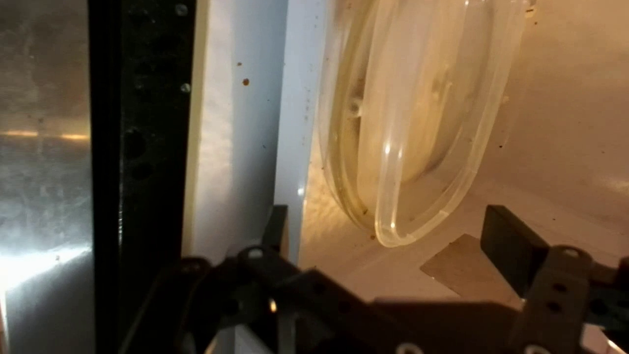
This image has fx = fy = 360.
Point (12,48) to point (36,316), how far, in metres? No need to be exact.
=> 0.21 m
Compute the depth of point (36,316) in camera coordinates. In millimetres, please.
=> 298 mm
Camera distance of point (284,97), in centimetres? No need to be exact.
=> 26 cm
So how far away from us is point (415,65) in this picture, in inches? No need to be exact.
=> 10 in
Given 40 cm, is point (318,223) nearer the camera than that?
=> Yep
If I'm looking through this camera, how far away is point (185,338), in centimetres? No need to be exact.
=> 8 cm
